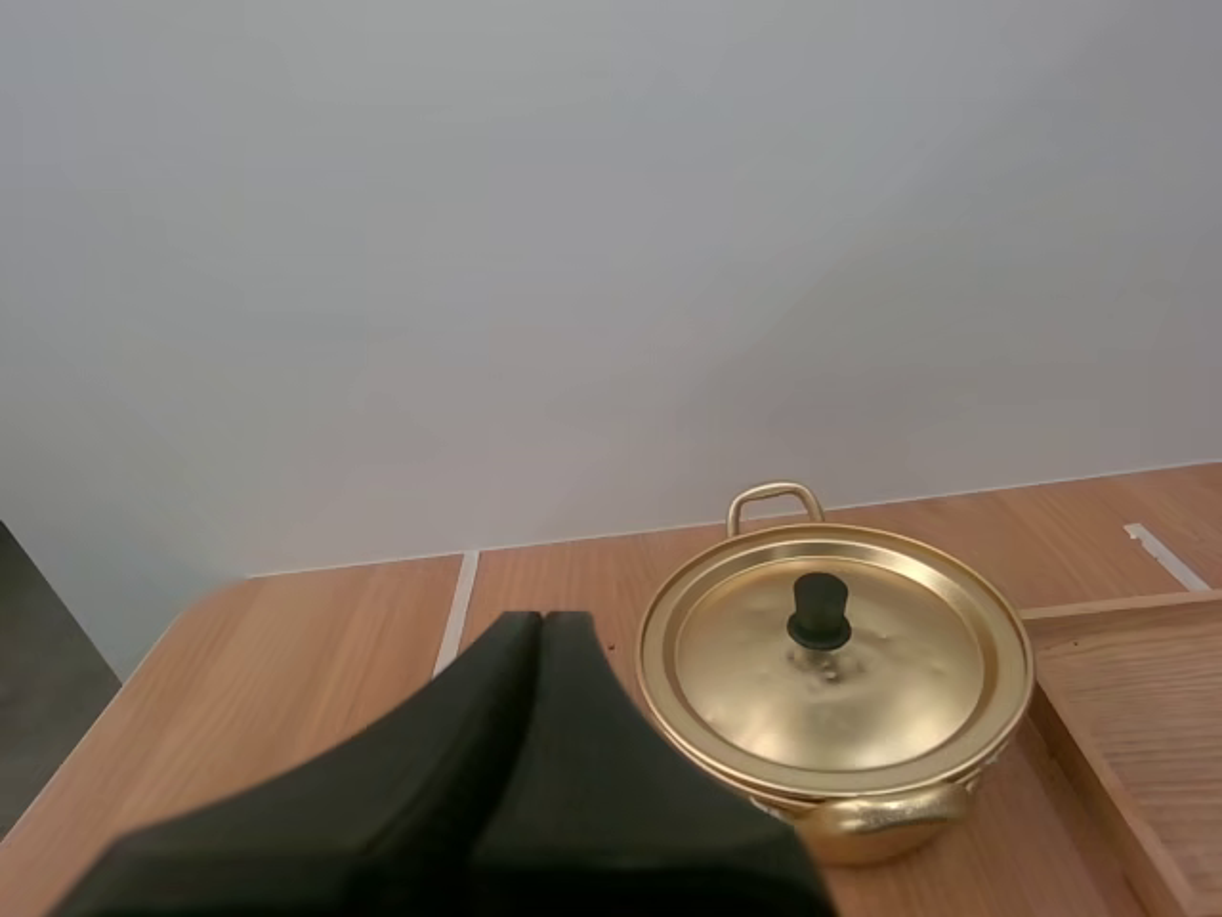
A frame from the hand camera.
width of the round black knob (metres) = 0.02
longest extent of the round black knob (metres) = 0.03
